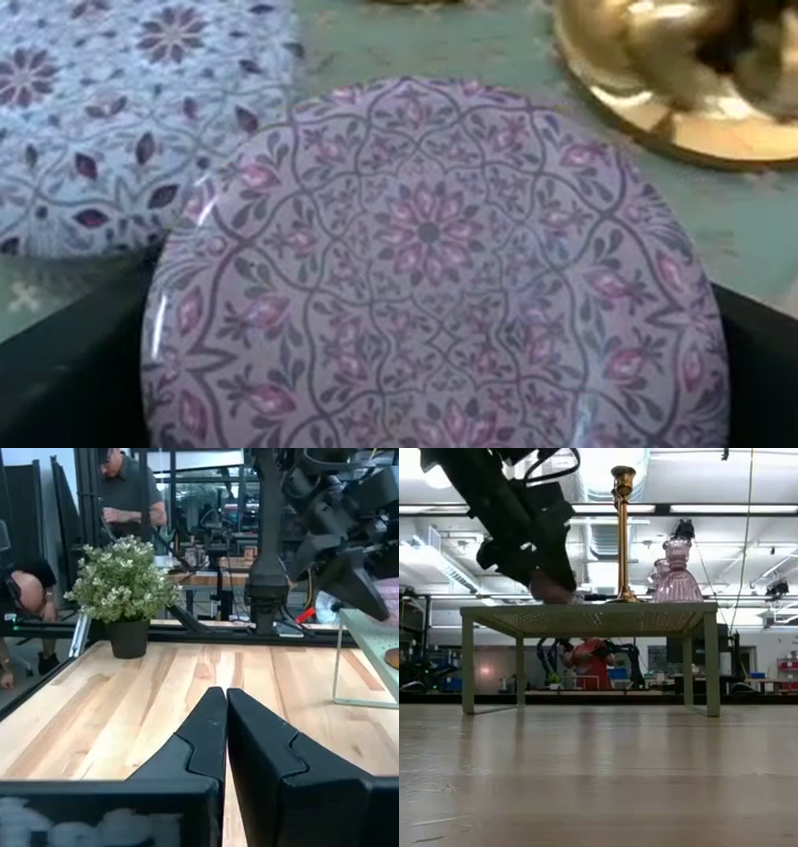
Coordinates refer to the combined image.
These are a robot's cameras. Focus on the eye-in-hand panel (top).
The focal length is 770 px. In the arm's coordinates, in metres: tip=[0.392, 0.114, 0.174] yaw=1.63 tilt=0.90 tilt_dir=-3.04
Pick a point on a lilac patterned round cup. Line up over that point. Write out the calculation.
Lilac patterned round cup: pixel (441, 329)
Where the gripper would land: (411, 294)
Error right in the picture ≈ 0.002 m
Error up in the picture ≈ -0.016 m
Picture right, in the arm's axes = (cos(yaw), sin(yaw)) = (cos(1.63), sin(1.63)) = (-0.059, 0.998)
Picture up, in the arm's axes = (-sin(yaw), cos(yaw)) = (-0.998, -0.059)
Move = error right × picture right + error up × picture up = 0.002 × (-0.059, 0.998) + (-0.016) × (-0.998, -0.059) = (0.016, 0.003) m
Goal = tip + move = (0.392, 0.114) + (0.016, 0.003) = (0.408, 0.117) m
Distance to move = √(0.016² + 0.003²) = 0.016 m
Lined up before the move (within 0.02 m)? 0.016 < 0.02, so yes
